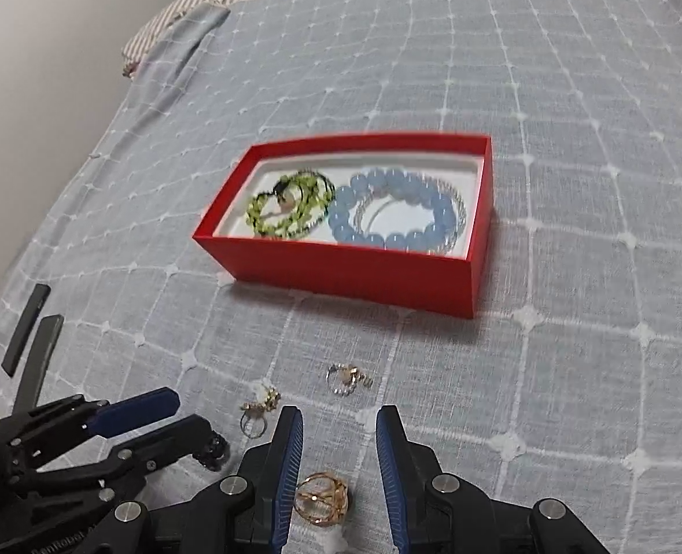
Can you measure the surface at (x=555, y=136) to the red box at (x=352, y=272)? About 22.1 centimeters.
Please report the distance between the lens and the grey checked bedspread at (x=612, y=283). About 16.4 centimeters.
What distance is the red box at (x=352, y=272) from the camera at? About 19.1 centimeters.
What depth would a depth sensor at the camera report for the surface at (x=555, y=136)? About 24.8 centimeters.
